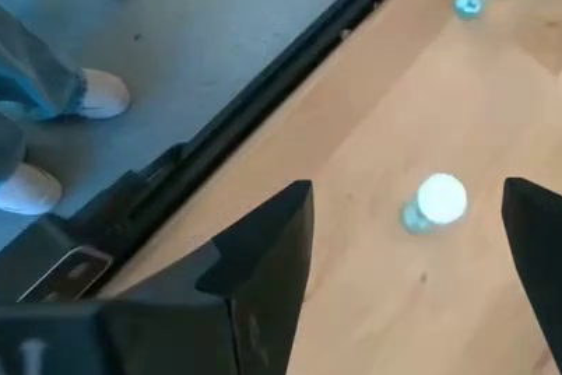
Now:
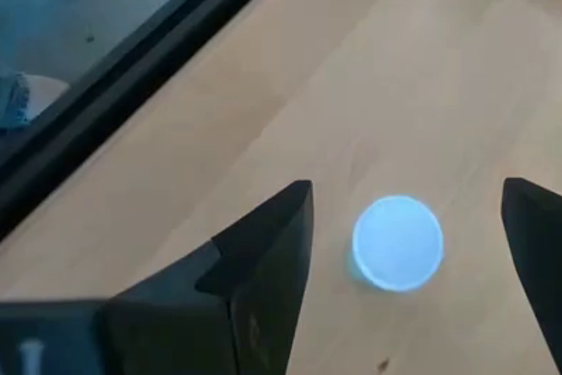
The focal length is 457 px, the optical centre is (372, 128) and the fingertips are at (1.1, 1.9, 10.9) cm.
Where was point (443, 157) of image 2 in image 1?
[465, 158]
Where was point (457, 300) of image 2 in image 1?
[470, 241]
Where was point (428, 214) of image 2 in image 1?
[460, 185]
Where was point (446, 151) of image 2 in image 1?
[467, 155]
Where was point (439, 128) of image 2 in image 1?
[463, 139]
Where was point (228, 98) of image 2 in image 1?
[327, 114]
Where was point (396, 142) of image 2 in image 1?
[434, 147]
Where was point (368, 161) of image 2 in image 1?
[416, 160]
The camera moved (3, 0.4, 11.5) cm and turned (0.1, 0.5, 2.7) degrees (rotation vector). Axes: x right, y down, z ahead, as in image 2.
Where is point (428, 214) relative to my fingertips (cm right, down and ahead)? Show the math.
Same point in image 1: (460, 185)
Lens distortion: small, but the point shifts too little to triangulate reliably
Depth ≈ 13.3 cm
Right of the camera = (x - centre x) * depth / focal length = (428 - 372) * 13.3 / 457 = 1.6 cm
Down from the camera = (y - centre y) * depth / focal length = (214 - 128) * 13.3 / 457 = 2.5 cm
Offset = (right, down, depth) - fingertips = (1.6, 2.5, 13.3) - (1.1, 1.9, 10.9) = (0.5, 0.6, 2.4) cm
Between the fingers? no
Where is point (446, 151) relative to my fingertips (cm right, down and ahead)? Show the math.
Same point in image 1: (467, 155)
Lens distortion: small, but the point shifts too little to triangulate reliably
Depth ≈ 20.7 cm
Right of the camera = (x - centre x) * depth / focal length = (446 - 372) * 20.7 / 457 = 3.4 cm
Down from the camera = (y - centre y) * depth / focal length = (151 - 128) * 20.7 / 457 = 1.0 cm
Offset = (right, down, depth) - fingertips = (3.4, 1.0, 20.7) - (1.1, 1.9, 10.9) = (2.3, -0.9, 9.8) cm
Between the fingers? no
